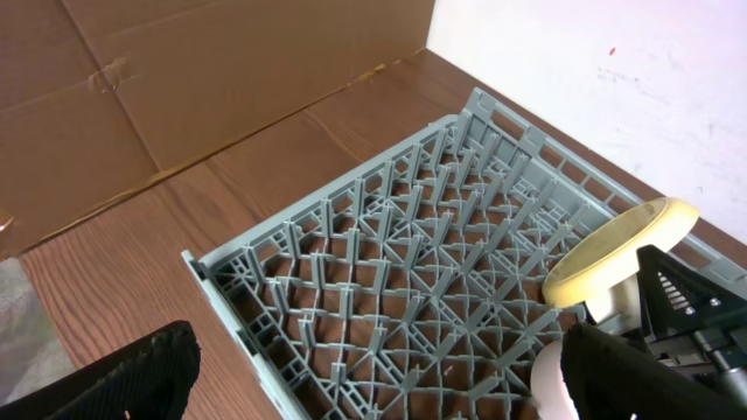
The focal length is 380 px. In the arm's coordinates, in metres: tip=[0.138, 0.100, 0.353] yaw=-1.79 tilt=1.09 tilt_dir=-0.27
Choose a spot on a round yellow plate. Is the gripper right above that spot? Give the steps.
Round yellow plate: pixel (600, 263)
Going straight down, the gripper lands: below the image
Offset right in the image ≈ 0.248 m
Offset up in the image ≈ 0.155 m
Image right, in the arm's axes = (cos(yaw), sin(yaw)) = (cos(-1.79), sin(-1.79)) = (-0.217, -0.976)
Image up, in the arm's axes = (-sin(yaw), cos(yaw)) = (0.976, -0.217)
Move = offset right * image right + offset up * image up = 0.248 * (-0.217, -0.976) + 0.155 * (0.976, -0.217) = (0.097, -0.276) m
Goal = tip + move = (0.138, 0.100) + (0.097, -0.276) = (0.235, -0.176) m
Distance to move = sqrt(0.097^2 + (-0.276)^2) = 0.293 m
Lined up (within 0.02 m)? 0.293 >= 0.02, so no
